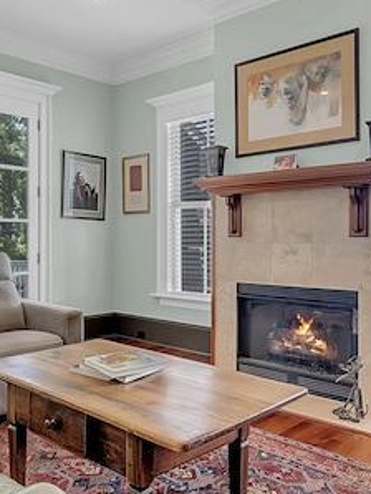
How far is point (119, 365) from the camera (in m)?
2.039
